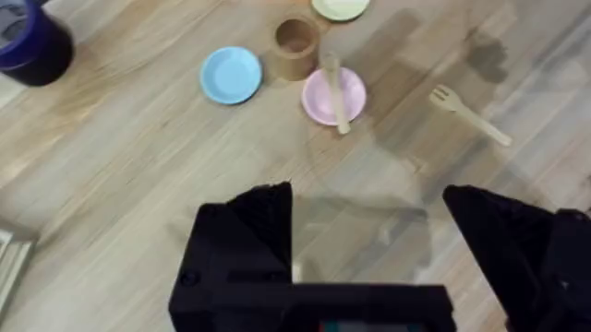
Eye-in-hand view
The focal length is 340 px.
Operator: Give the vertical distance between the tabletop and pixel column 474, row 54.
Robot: 0.0cm.
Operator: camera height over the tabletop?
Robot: 41.2cm.
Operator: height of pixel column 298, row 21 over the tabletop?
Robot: 5.4cm.
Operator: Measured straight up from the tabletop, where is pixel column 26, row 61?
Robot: 5.0cm.
